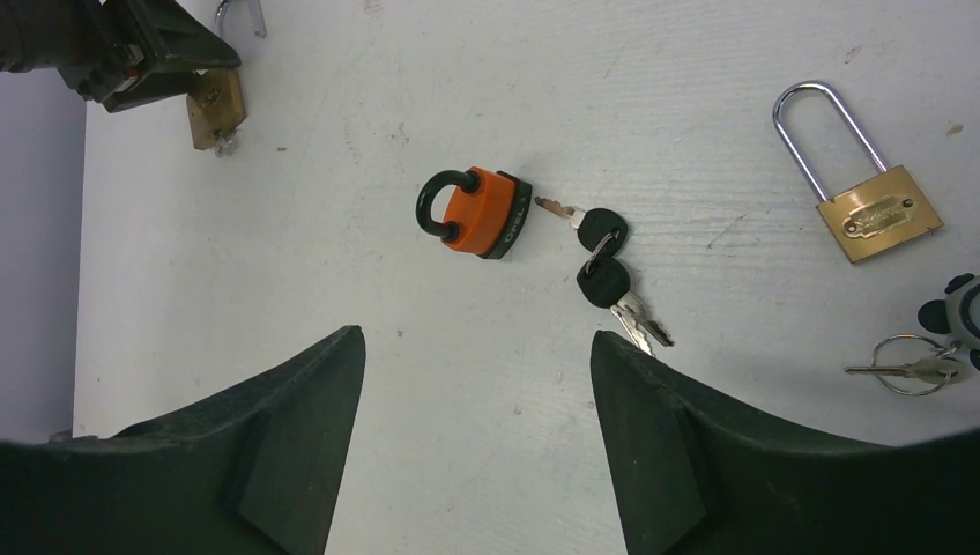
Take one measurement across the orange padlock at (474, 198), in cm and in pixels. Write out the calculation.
Physical span ~ 4.0 cm
Endpoints: (459, 249), (483, 170)
Span in pixels = sqrt((483 - 459)**2 + (249 - 170)**2) = 83 px
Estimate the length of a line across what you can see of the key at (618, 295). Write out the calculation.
Physical span ~ 5.4 cm
Endpoints: (586, 263), (669, 346)
Span in pixels = sqrt((669 - 586)**2 + (346 - 263)**2) = 117 px
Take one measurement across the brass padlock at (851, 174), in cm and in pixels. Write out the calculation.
Physical span ~ 7.5 cm
Endpoints: (793, 87), (898, 244)
Span in pixels = sqrt((898 - 793)**2 + (244 - 87)**2) = 189 px
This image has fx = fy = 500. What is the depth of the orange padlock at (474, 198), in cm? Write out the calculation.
Depth = focal length * physical span / span in pixels = 500 * 4.0 / 83 = 24.1 cm
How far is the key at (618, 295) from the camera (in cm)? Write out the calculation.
Depth = focal length * physical span / span in pixels = 500 * 5.4 / 117 = 23.1 cm
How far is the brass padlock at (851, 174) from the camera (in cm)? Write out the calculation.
Depth = focal length * physical span / span in pixels = 500 * 7.5 / 189 = 19.8 cm
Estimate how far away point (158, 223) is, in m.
0.500
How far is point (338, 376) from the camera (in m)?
0.121
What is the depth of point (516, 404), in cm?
27.8
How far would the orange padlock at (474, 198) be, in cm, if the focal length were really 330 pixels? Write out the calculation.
Depth = focal length * physical span / span in pixels = 330 * 4.0 / 83 = 15.9 cm
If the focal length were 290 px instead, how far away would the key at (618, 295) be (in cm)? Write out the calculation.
Depth = focal length * physical span / span in pixels = 290 * 5.4 / 117 = 13.4 cm
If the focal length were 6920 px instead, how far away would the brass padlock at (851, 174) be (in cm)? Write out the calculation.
Depth = focal length * physical span / span in pixels = 6920 * 7.5 / 189 = 274.6 cm
